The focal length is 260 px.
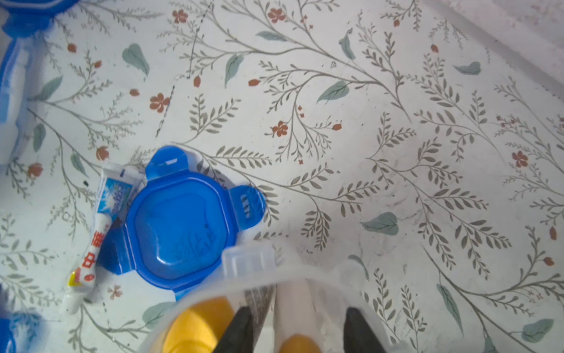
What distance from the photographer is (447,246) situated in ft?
0.713

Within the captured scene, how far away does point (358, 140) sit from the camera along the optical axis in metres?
0.234

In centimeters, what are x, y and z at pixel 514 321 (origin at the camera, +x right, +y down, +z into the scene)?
(19.4, 11.3, 20.7)

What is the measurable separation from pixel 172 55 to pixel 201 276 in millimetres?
184

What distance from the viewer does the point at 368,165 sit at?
0.755 feet

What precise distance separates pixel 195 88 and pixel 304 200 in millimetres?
136

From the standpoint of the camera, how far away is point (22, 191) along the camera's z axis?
8.99 inches

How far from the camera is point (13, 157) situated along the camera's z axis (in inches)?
9.04

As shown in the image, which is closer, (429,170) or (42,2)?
(429,170)

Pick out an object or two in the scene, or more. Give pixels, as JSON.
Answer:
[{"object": "clear jar", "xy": [251, 262]}]

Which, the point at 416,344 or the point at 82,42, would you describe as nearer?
the point at 416,344

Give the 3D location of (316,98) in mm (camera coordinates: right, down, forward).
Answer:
(33, -67, 241)

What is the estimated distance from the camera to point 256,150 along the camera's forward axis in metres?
0.233

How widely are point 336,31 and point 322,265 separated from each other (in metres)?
0.204

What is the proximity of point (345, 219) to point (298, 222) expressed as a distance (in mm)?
40

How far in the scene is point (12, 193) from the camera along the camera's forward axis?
0.228 meters

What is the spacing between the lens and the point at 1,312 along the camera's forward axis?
0.214 m

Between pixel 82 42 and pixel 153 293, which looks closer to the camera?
pixel 153 293
